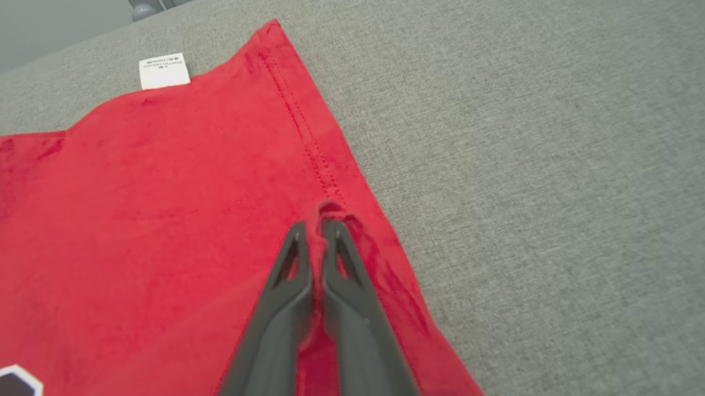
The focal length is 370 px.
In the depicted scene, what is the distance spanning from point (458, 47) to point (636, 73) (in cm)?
8.2

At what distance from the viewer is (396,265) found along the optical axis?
13.9cm

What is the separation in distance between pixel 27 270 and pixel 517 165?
0.708 ft

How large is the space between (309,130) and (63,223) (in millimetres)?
123

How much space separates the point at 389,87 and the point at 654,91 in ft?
0.389

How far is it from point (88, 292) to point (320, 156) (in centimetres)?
11.3

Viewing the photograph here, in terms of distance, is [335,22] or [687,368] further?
[335,22]

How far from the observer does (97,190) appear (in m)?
0.166

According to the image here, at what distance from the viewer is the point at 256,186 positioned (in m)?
0.163

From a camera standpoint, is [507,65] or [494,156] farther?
[507,65]

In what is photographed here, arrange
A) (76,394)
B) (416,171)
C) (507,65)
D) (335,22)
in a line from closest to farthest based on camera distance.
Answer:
(76,394) < (416,171) < (507,65) < (335,22)

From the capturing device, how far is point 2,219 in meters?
0.158

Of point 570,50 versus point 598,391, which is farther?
point 570,50

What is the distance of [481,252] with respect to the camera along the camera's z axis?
5.84 inches

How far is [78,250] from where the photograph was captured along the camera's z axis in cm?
15.0

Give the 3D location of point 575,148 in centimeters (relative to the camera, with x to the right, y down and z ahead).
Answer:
(9.3, -2.1, 16.9)

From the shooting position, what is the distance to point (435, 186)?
163 millimetres

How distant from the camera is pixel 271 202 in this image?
0.518ft

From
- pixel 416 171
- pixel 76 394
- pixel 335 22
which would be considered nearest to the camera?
pixel 76 394

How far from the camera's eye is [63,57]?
259 mm

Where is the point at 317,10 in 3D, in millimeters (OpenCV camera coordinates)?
(-22, -120, 238)

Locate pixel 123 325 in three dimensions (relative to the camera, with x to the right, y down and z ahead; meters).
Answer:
(-0.089, 0.050, 0.135)

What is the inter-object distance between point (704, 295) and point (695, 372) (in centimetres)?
2.7
